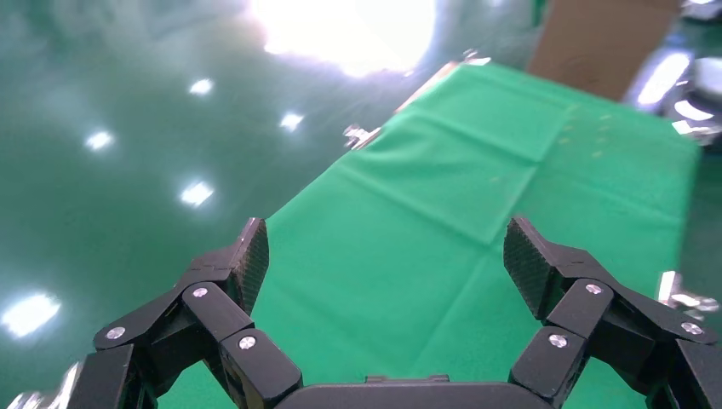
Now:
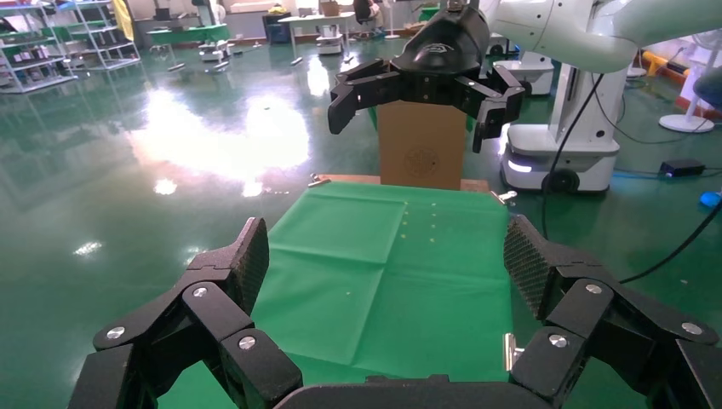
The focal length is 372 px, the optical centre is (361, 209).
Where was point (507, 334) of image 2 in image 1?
[670, 271]
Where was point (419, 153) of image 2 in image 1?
[582, 61]
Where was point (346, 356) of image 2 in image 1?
[487, 235]
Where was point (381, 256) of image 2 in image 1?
[536, 153]
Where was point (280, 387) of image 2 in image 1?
on the gripper
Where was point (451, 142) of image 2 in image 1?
[630, 56]
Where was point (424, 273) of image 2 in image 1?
[582, 184]
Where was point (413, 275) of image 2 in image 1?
[569, 183]
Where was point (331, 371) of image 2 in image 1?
[471, 246]
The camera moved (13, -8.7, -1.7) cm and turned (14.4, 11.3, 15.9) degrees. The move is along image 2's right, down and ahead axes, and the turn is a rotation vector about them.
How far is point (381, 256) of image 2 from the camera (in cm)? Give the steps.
In image 1: (536, 153)
Lens distortion: small
With the camera's turn undone = (536, 153) rotated by (-14.4, -11.3, -15.9) degrees = (444, 214)
Disparity in x = 444 - 381 = 63 px
Pixels from centre = 444 - 361 = 83 px
Depth = (focal length × move right - pixels from centre × move ahead) / disparity = (372 × 13 - 83 × (-1.7)) / 63 = (4836 - (-141.1)) / 63 = 4977.1 / 63 = 79.0 cm
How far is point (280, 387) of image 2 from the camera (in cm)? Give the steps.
In image 1: it moves with the camera, so can't triangulate
Depth by eye ≈ 7.7 cm
